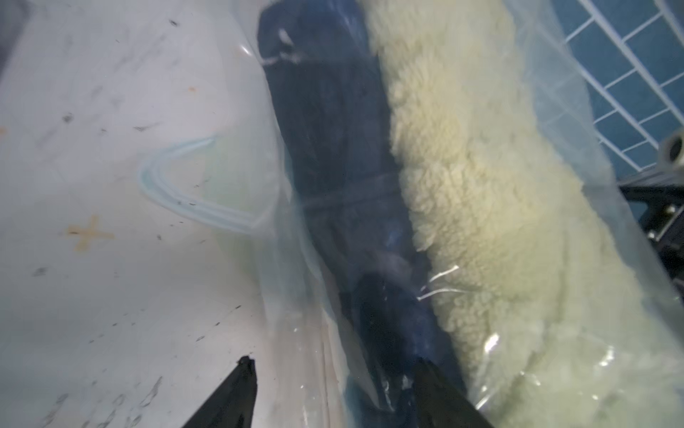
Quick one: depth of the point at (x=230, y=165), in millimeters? About 217 mm.
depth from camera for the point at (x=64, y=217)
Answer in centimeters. About 15.7 cm.
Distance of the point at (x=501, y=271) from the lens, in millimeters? About 88 mm.
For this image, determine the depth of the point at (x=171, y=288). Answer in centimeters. About 17.0 cm.
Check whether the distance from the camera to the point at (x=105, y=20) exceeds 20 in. No.
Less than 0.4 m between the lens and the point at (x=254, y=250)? Yes.
